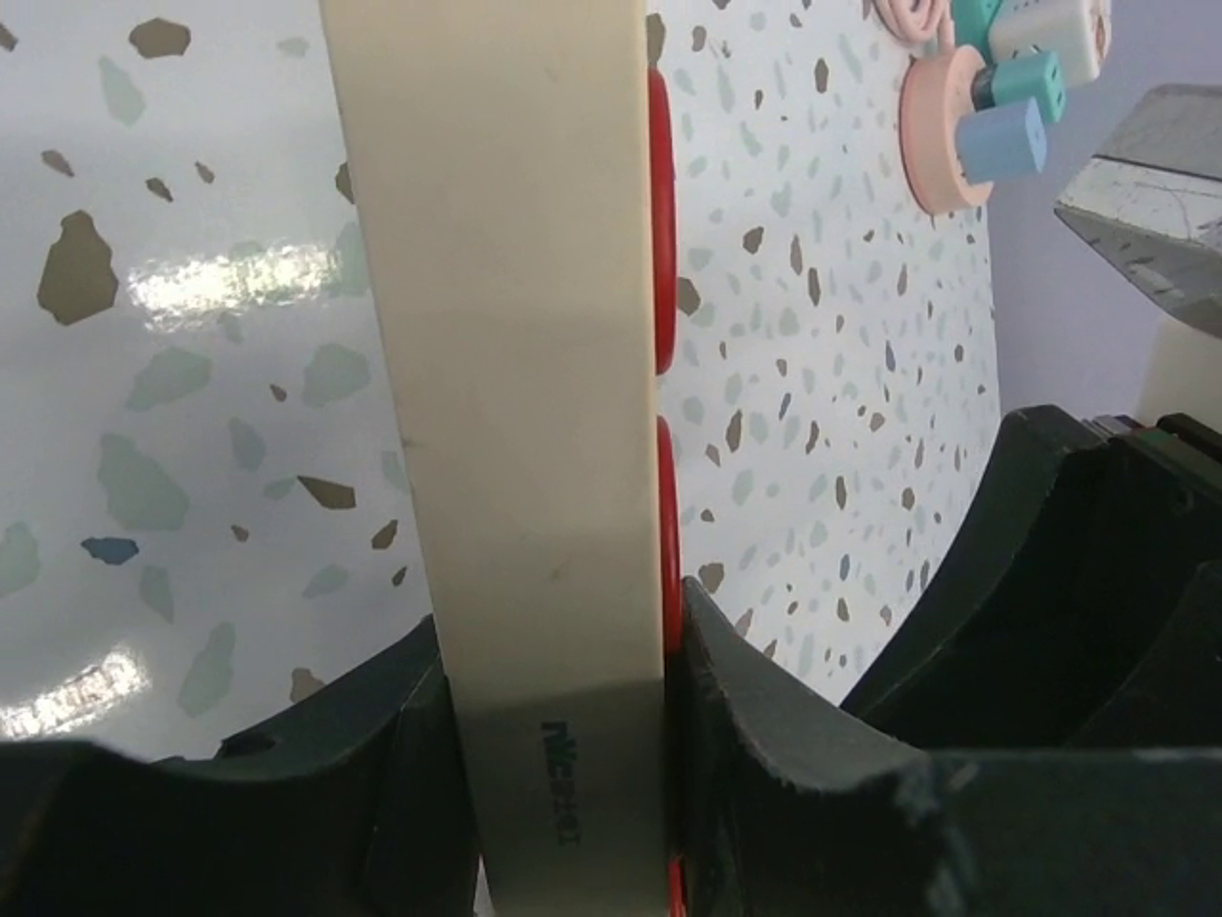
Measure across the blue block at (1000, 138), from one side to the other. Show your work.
True size ≈ 4.2 cm
Edges: (994, 109), (1009, 178)
Size in the image = √((1009 - 994)² + (178 - 109)²) = 71 px
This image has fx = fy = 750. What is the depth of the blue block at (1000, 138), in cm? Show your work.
Distance from the camera = focal length · true size / size in the image = 750 · 4.2 / 71 = 44.4 cm
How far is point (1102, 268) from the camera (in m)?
0.578
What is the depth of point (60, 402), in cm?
16.4
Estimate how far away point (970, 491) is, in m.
0.601
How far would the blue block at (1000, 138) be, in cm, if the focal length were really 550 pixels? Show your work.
Distance from the camera = focal length · true size / size in the image = 550 · 4.2 / 71 = 32.5 cm
